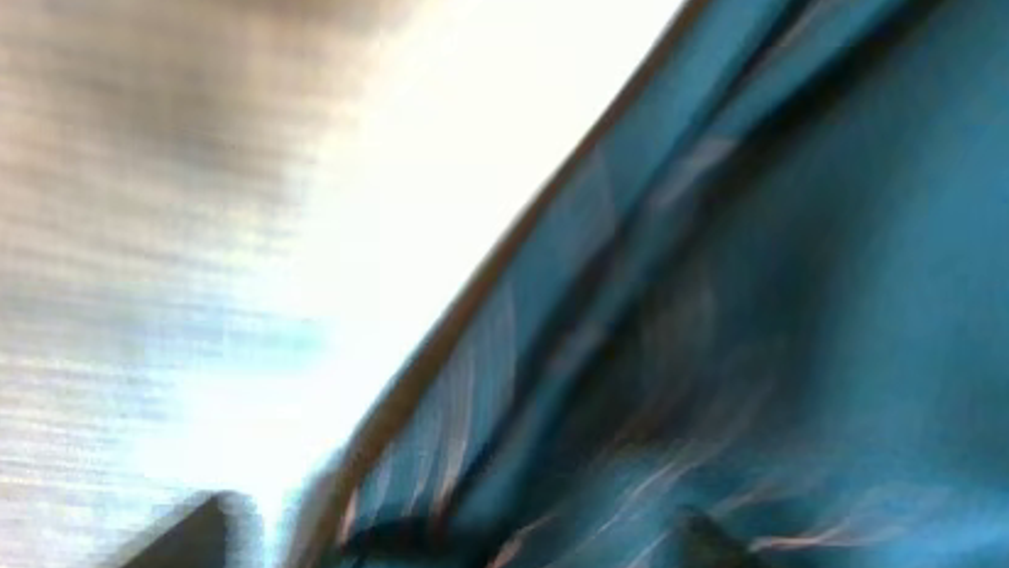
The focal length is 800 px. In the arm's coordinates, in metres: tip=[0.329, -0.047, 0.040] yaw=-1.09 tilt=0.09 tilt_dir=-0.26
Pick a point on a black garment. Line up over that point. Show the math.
Black garment: at (875, 348)
Going straight down, the gripper lands at: (439, 344)
Error right in the picture ~ 0.080 m
Error up in the picture ~ -0.002 m
Picture right, in the arm's axes = (cos(yaw), sin(yaw)) = (cos(-1.09), sin(-1.09)) = (0.462, -0.887)
Picture up, in the arm's axes = (-sin(yaw), cos(yaw)) = (0.887, 0.462)
Move = error right * picture right + error up * picture up = 0.080 * (0.462, -0.887) + (-0.002) * (0.887, 0.462) = (0.035, -0.072) m
Goal = tip + move = (0.329, -0.047) + (0.035, -0.072) = (0.364, -0.119) m
Distance to move = sqrt(0.035**2 + (-0.072)**2) = 0.080 m
Lined up to begin with (within 0.02 m)? 0.080 >= 0.02, so no
